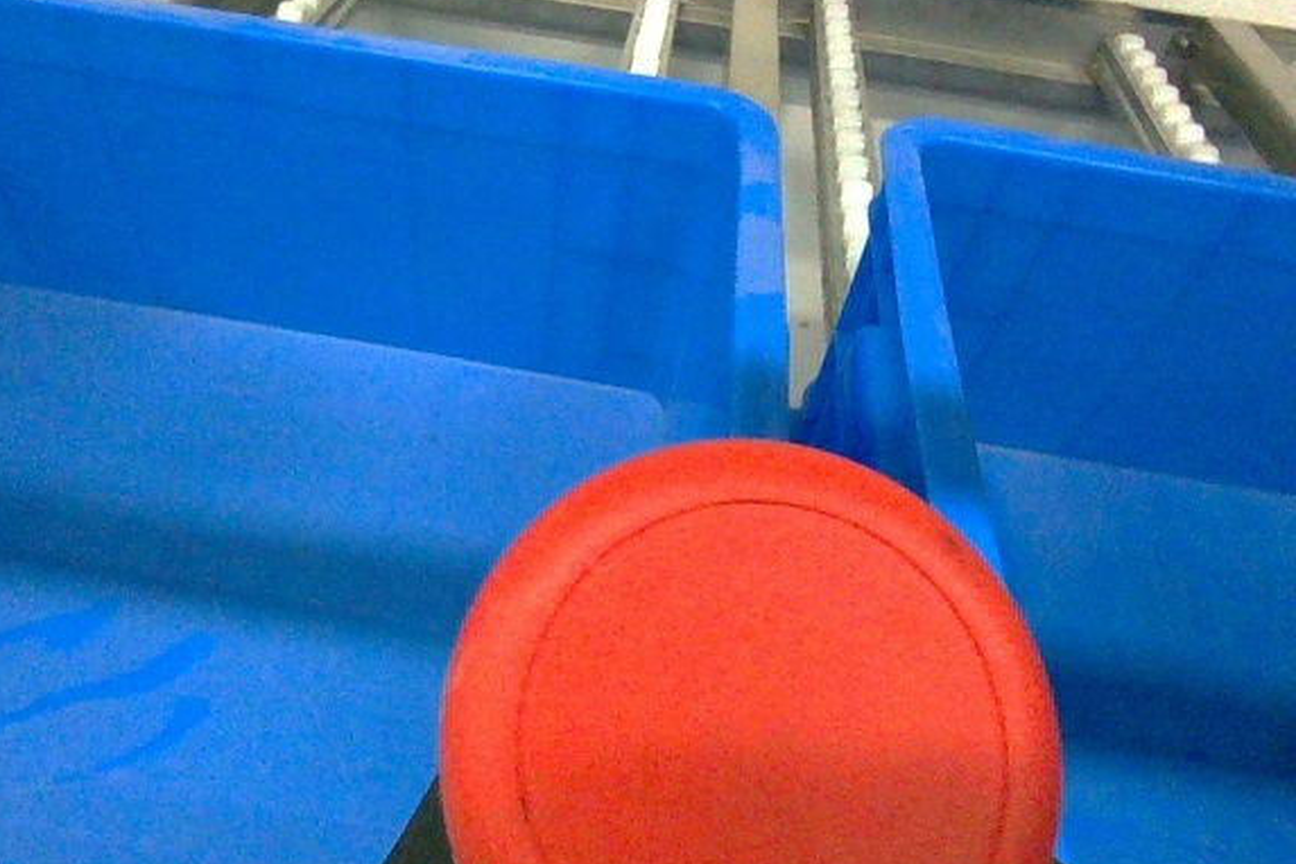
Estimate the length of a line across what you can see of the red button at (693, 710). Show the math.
Real size ≈ 4.4 cm
Endpoints: (444, 710), (1055, 710)
Size in pixels = 1055 - 444 = 611 px
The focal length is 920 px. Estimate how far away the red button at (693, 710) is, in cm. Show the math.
Depth = focal length × real size / size in pixels = 920 × 4.4 / 611 = 6.6 cm
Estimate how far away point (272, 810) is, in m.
0.311
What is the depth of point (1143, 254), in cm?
36.3
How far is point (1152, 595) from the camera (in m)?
0.411
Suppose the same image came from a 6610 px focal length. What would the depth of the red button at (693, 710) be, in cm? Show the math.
Depth = focal length × real size / size in pixels = 6610 × 4.4 / 611 = 47.6 cm
